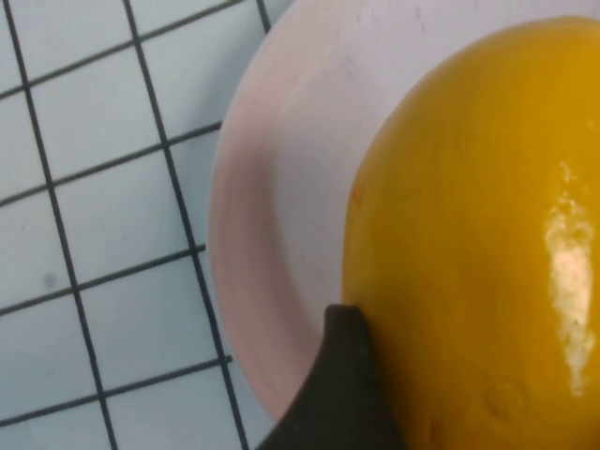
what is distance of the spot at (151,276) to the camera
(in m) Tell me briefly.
Its depth is about 0.231 meters.
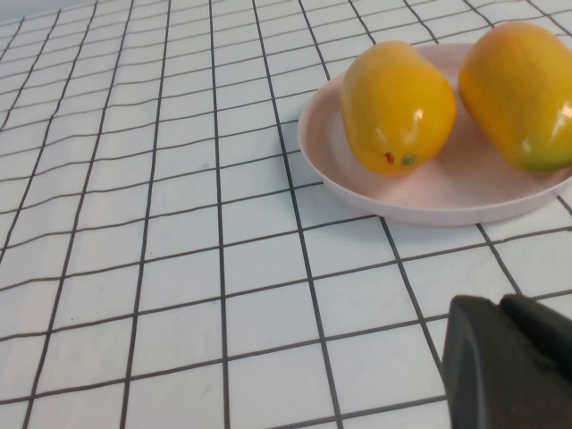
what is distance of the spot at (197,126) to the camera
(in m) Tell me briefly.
Its depth is about 0.454 meters.
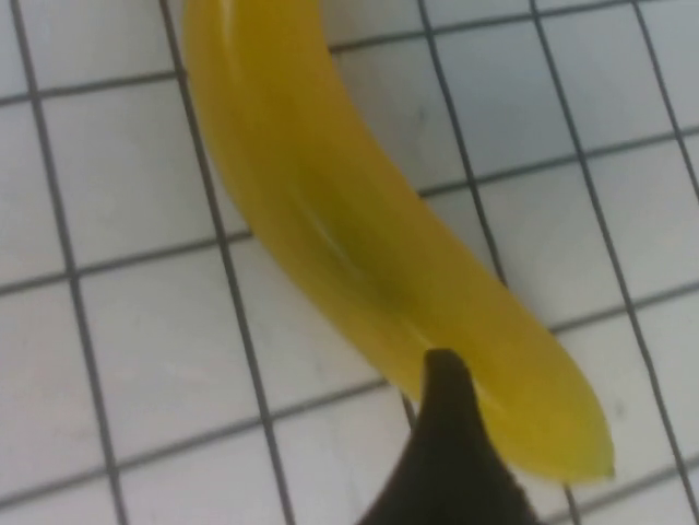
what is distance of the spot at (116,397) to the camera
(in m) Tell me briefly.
Its depth is about 0.177 meters.
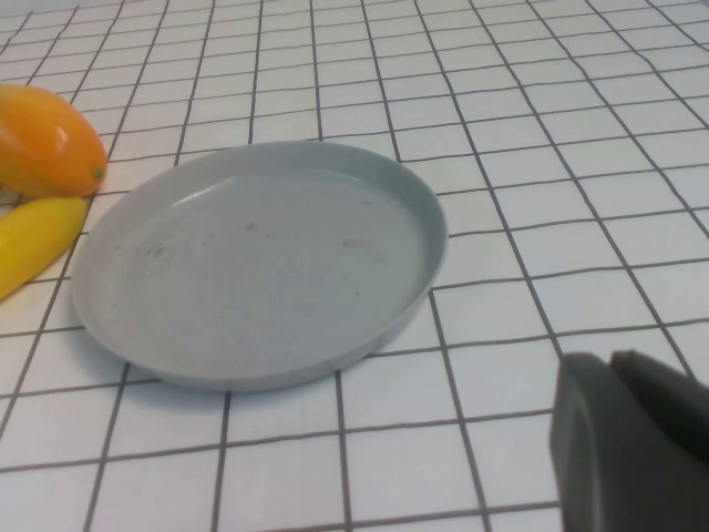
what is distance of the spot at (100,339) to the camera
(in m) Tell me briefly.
Its depth is about 0.310 meters.
